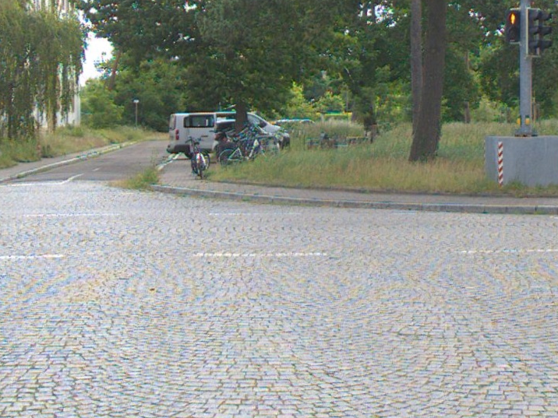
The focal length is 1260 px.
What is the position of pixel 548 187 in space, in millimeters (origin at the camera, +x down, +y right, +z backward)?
(-373, 5133, -23910)

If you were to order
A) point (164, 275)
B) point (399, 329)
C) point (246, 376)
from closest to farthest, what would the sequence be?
point (246, 376) → point (399, 329) → point (164, 275)

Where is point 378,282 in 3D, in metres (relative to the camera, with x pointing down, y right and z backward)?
(0.66, 0.93, -11.82)

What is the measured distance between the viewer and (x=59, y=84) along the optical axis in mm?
55666

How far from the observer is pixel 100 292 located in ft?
36.9

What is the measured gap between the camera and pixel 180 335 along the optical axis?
9.01 meters

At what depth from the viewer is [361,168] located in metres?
29.7

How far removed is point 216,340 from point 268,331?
1.67 ft

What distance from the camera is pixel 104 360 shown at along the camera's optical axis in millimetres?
8014

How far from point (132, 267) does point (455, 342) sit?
16.9 ft

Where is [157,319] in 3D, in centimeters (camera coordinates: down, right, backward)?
(80, -92, -968)

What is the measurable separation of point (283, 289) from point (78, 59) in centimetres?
4502

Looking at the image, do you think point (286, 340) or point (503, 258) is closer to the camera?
point (286, 340)

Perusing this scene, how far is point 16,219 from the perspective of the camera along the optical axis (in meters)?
19.5

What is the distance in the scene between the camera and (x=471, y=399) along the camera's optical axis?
692 cm

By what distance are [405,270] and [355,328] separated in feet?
11.9

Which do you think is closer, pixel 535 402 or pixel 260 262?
pixel 535 402

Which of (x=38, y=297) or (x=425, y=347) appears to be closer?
(x=425, y=347)

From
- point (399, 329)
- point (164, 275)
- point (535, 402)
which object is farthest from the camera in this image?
point (164, 275)

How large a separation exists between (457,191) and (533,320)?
1482cm

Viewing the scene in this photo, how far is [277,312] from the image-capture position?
10.0m

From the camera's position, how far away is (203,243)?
15525 millimetres

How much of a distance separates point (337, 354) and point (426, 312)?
197 centimetres
